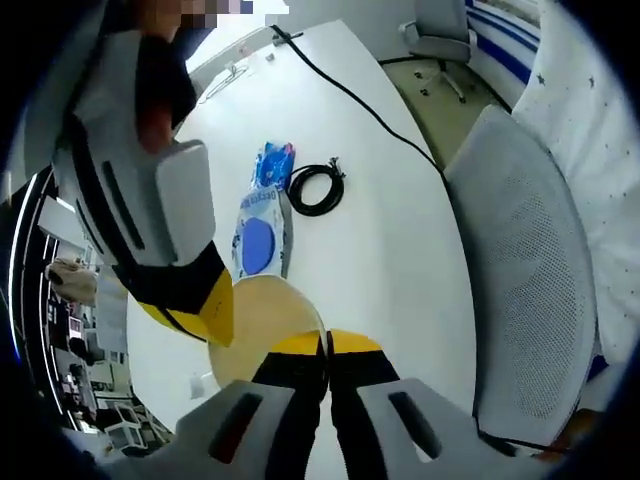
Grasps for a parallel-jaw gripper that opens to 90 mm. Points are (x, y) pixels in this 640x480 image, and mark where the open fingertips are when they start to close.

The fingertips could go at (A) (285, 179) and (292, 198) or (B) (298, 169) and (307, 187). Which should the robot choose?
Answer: B

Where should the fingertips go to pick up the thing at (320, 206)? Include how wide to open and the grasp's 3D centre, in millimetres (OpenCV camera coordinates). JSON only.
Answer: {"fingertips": [[320, 183], [339, 153]], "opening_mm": 76, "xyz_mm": [8, -137, 396]}

